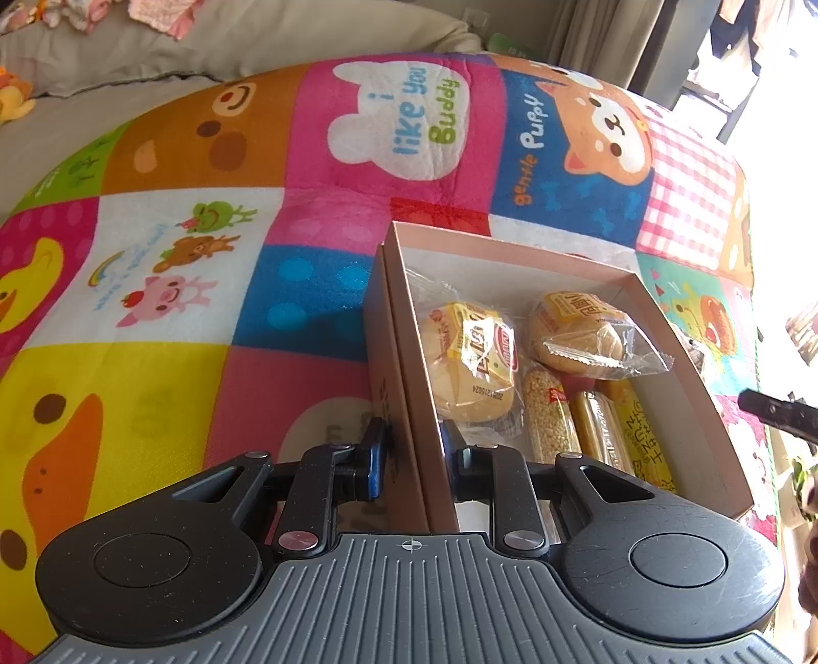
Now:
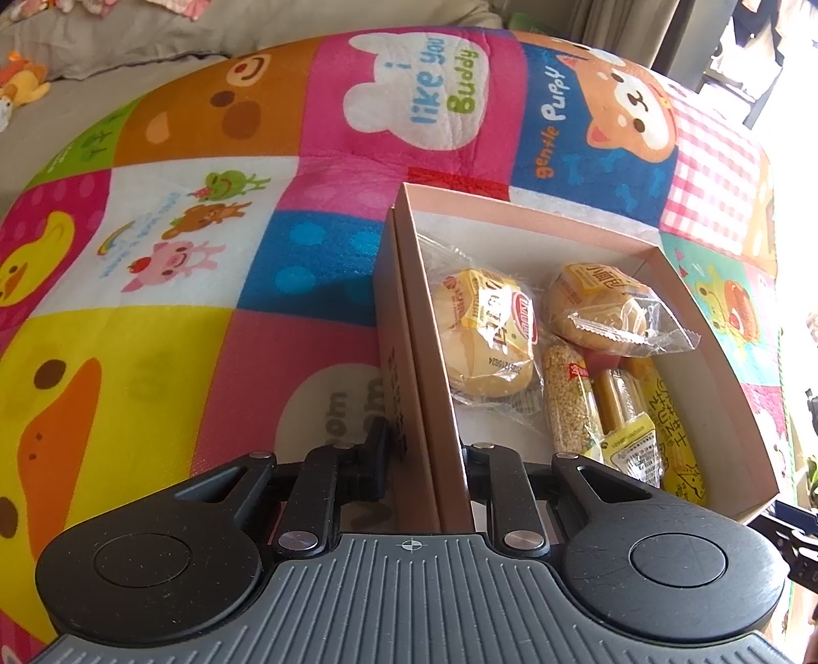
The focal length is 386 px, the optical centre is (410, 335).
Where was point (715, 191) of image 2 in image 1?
[691, 210]
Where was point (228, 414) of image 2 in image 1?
[230, 448]
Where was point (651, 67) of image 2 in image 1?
[628, 86]
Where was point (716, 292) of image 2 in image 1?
[692, 308]
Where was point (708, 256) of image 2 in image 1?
[684, 273]
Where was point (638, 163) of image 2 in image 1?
[615, 187]
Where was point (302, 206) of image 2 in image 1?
[290, 240]
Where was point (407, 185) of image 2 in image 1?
[396, 224]
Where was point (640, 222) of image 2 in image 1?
[616, 244]
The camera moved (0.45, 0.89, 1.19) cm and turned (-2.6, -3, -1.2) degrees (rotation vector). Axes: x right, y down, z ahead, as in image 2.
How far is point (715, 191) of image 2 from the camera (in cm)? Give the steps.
Same point in image 1: (691, 210)
Lens distortion: too large to triangulate
Estimated depth ≈ 35.0 cm
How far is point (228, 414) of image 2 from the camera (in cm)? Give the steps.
Same point in image 1: (230, 448)
Lens distortion: too large to triangulate
Estimated depth ≈ 15.3 cm
